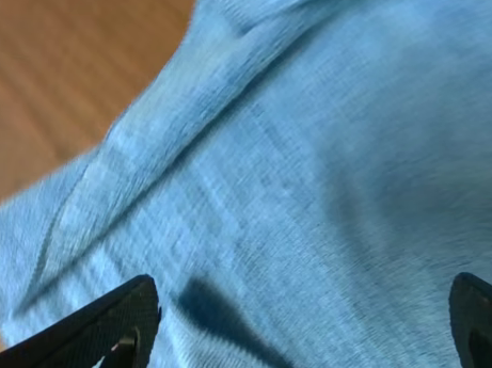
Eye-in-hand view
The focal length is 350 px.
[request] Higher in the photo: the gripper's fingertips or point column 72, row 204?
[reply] point column 72, row 204
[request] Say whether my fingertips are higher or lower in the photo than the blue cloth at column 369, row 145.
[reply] lower
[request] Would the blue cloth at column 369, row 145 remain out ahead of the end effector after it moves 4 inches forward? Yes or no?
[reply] no
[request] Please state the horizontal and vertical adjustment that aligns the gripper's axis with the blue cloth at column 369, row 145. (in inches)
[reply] right 1.3, up 0.6
